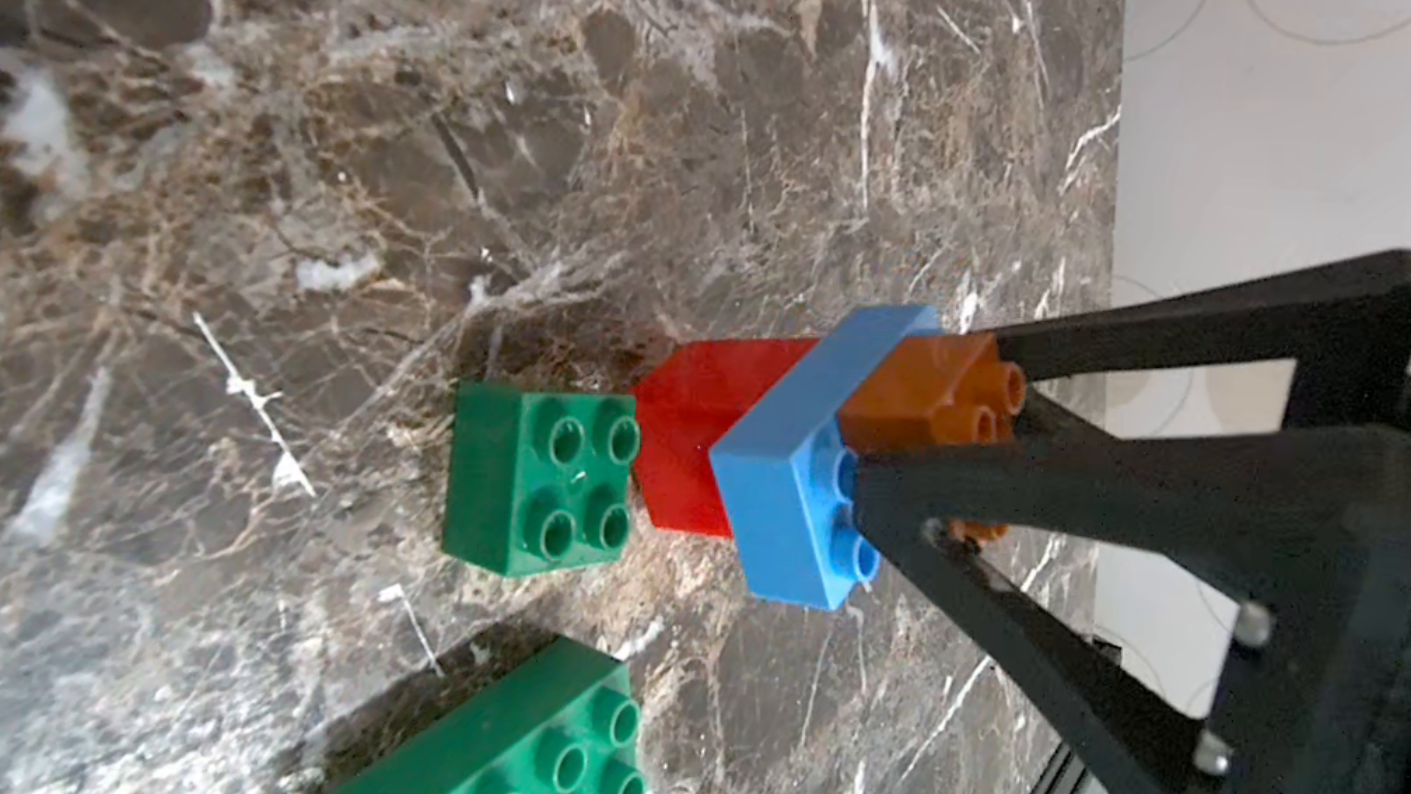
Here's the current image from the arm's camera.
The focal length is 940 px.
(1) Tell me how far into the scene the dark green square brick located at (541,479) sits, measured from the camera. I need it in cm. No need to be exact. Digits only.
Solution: 17
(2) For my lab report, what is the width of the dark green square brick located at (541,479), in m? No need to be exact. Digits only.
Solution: 0.04
